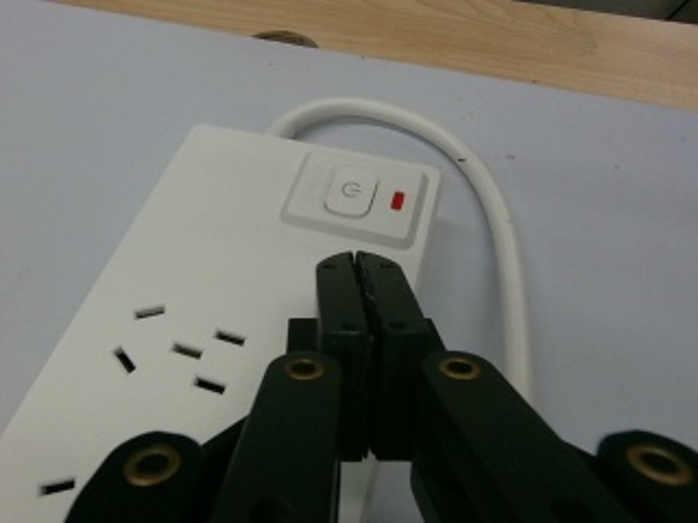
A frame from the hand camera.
Q1. The power button at (354,184) is how far from the camera?
A) 6.5 cm B) 14.3 cm
A1. B

Q2. Judging by the image, how wide do you think the power button at (354,184) is in centimetres?
A2. 1.3 cm

